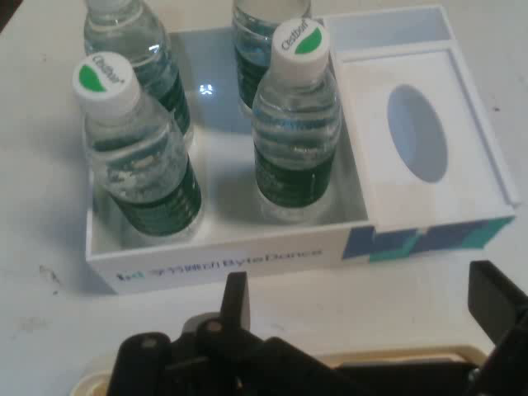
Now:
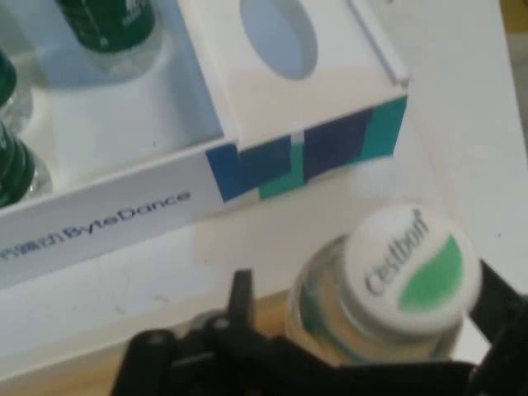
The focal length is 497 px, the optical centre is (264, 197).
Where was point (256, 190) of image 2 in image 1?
[368, 255]
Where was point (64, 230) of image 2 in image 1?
[224, 260]
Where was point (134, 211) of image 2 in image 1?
[277, 256]
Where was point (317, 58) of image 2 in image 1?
[447, 166]
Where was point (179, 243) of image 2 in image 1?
[297, 284]
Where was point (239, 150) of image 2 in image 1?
[377, 232]
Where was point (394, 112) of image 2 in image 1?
[500, 224]
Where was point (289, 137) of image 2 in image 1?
[416, 229]
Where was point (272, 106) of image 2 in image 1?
[406, 200]
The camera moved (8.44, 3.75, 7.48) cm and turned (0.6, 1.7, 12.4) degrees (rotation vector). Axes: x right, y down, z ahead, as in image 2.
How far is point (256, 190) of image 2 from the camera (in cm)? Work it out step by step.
In image 1: (368, 255)
Lens distortion: small
Without the rotation = (368, 255) rotated by (-0.6, -1.7, -12.4) degrees = (363, 238)
Disparity in x = 363 - 256 = 107 px
Pixels from centre = 363 - 264 = 99 px
Depth = (focal length * move right - pixels from centre * move ahead) / disparity = (497 * 8.44 - 99 * 7.48) / 107 = (4194.68 - 740.52) / 107 = 3454.16 / 107 = 32.3 cm
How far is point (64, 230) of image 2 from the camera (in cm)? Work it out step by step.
In image 1: (224, 260)
Lens distortion: small
Without the rotation = (224, 260) rotated by (-0.6, -1.7, -12.4) degrees = (224, 274)
Disparity in x = 224 - 64 = 160 px
Pixels from centre = 224 - 264 = -40 px
Depth = (focal length * move right - pixels from centre * move ahead) / disparity = (497 * 8.44 - (-40) * 7.48) / 160 = (4194.68 - (-299.2)) / 160 = 4493.88 / 160 = 28.1 cm
